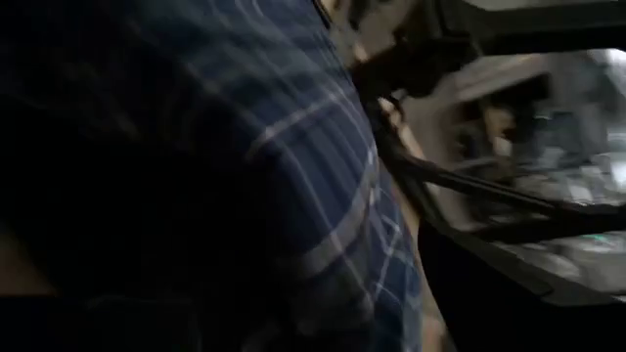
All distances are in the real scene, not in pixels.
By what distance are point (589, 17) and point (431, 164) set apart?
0.802 feet

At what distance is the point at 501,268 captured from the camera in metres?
0.07

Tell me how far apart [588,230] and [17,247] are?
64.0cm

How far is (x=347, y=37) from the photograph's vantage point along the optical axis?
0.44 metres

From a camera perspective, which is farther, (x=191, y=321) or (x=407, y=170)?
(x=407, y=170)

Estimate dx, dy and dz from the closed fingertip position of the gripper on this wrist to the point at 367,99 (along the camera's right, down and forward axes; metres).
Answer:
(0.058, -0.123, 0.304)

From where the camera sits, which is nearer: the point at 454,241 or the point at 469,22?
the point at 454,241

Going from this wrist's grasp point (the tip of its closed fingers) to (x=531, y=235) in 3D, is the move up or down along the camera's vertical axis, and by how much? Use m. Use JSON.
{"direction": "down", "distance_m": 0.075}

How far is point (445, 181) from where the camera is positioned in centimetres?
47.9

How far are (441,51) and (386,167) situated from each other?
192 millimetres

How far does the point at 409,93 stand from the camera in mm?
394

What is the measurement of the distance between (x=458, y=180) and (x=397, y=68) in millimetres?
203

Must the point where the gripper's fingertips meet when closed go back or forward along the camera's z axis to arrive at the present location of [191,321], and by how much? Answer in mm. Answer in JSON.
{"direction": "back", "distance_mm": 52}

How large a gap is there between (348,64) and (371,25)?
0.367 feet

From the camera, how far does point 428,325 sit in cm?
45.2

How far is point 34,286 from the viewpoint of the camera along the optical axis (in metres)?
0.13

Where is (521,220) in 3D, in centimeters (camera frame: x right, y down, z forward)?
(34.4, 6.9, 52.3)

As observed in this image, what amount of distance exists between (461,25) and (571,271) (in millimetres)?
296

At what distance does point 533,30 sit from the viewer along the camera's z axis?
333 mm

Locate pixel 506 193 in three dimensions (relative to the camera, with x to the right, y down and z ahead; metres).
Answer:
(0.286, 0.021, 0.471)

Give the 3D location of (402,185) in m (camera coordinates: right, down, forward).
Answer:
(0.138, 0.010, 0.501)

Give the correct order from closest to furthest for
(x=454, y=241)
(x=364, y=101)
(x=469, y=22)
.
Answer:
1. (x=454, y=241)
2. (x=469, y=22)
3. (x=364, y=101)

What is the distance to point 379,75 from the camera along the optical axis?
0.39 meters

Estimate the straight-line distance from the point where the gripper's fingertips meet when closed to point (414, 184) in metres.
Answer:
0.43

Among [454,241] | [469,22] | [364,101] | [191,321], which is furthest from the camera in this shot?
[364,101]

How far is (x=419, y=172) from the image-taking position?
48.1cm

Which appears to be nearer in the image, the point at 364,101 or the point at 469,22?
the point at 469,22
